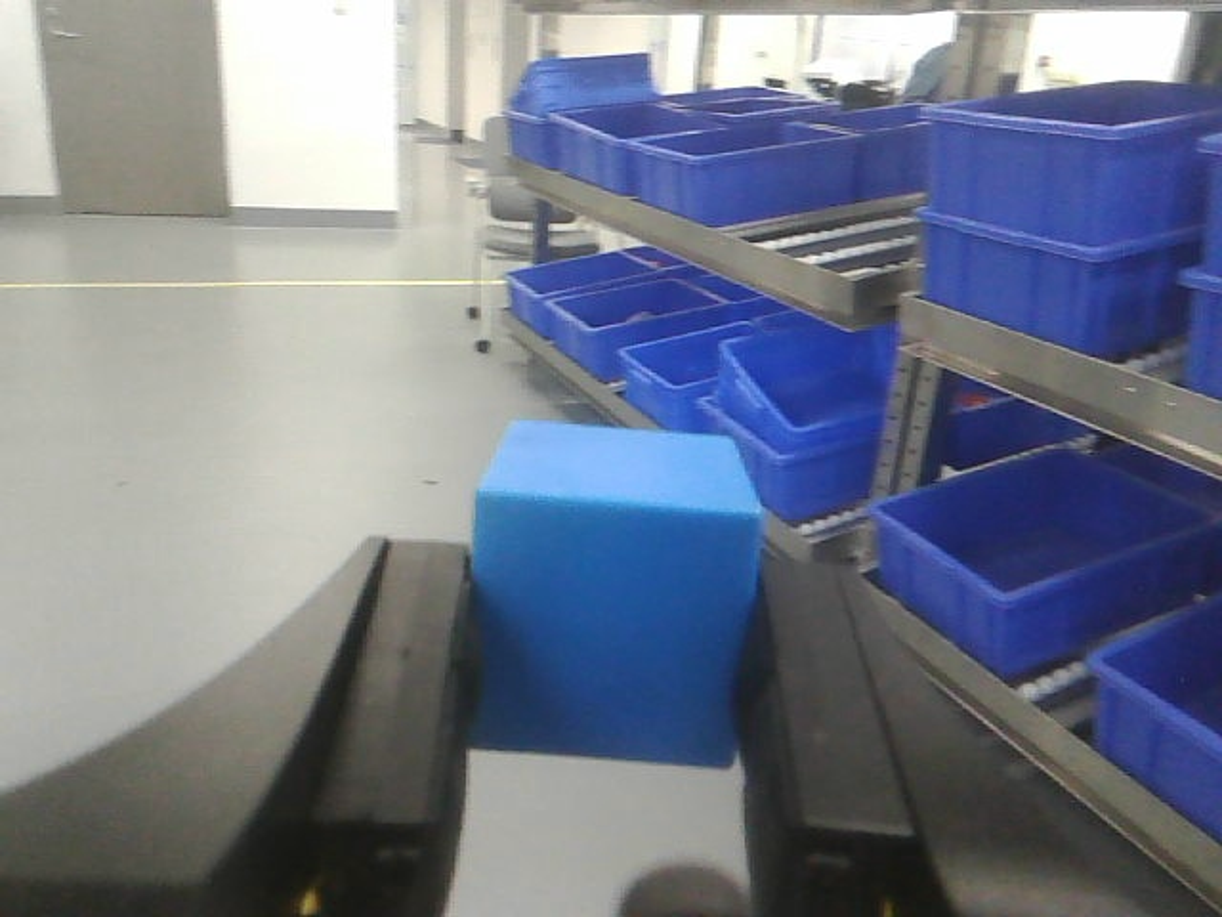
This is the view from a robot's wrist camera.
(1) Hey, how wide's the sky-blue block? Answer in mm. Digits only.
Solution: 31
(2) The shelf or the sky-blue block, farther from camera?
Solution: shelf
